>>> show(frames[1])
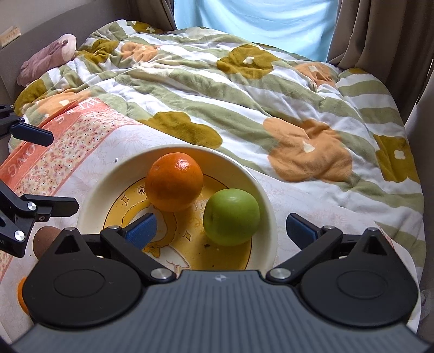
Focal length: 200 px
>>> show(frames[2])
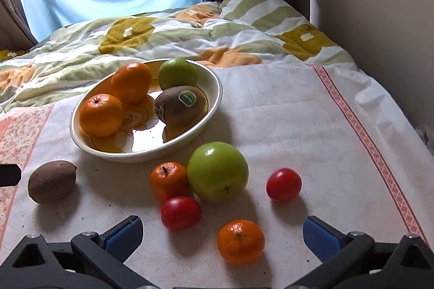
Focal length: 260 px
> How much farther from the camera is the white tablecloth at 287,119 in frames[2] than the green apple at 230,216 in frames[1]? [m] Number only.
0.146
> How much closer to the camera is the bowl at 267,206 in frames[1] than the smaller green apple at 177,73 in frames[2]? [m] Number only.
0.123
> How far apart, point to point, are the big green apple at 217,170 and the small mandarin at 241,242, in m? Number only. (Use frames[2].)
0.061
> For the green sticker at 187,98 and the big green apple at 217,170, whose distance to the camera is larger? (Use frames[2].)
green sticker
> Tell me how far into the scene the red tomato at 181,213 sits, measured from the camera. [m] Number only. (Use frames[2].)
0.209
